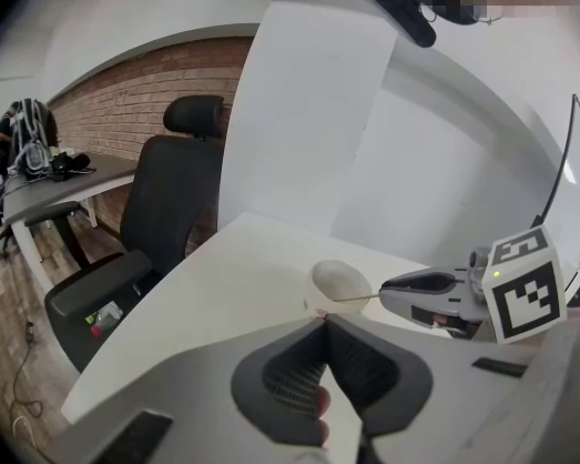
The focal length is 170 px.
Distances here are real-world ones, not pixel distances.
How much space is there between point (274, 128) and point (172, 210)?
46.0 cm

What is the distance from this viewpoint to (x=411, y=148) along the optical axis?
490 millimetres

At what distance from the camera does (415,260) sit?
0.664 m

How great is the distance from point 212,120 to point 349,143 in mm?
518

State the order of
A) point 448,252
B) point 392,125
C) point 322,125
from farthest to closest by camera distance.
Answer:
point 448,252 → point 392,125 → point 322,125

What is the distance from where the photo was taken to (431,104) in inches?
15.70

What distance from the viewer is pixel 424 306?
120 mm

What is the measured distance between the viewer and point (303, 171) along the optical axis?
0.464 metres

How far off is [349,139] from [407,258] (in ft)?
1.997

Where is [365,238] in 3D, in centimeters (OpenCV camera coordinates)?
(32.6, 2.6, 67.8)

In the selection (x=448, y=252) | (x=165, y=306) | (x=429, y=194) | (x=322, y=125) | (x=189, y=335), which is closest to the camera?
(x=189, y=335)

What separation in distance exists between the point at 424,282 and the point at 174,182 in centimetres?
76.8

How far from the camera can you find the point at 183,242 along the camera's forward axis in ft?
1.784

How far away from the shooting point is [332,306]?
7.82 inches

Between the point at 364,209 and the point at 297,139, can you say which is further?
the point at 364,209

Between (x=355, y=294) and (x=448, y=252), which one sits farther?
(x=448, y=252)

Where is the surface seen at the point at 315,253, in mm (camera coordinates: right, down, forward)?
(66, 56, 426)

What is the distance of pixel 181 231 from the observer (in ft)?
1.821

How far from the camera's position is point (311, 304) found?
0.216 m

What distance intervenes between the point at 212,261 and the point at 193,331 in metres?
0.143

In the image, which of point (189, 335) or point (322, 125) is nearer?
point (189, 335)

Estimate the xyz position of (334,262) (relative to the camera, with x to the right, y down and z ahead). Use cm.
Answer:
(7.3, 5.1, 26.6)

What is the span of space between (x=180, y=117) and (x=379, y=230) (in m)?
0.968
